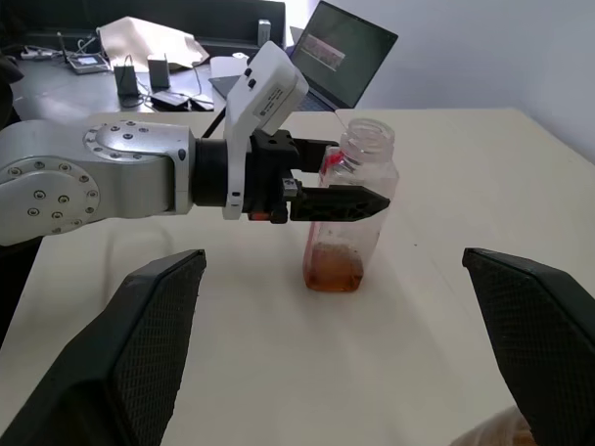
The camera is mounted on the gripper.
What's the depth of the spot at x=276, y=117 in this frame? Approximately 23.4 cm
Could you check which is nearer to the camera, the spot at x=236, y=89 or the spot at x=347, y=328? The spot at x=236, y=89
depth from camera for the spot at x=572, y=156 Approximately 62.6 cm
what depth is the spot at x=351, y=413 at Approximately 27.3 cm
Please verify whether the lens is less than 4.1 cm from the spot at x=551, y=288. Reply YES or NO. NO
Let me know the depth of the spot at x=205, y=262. Approximately 10.3 cm
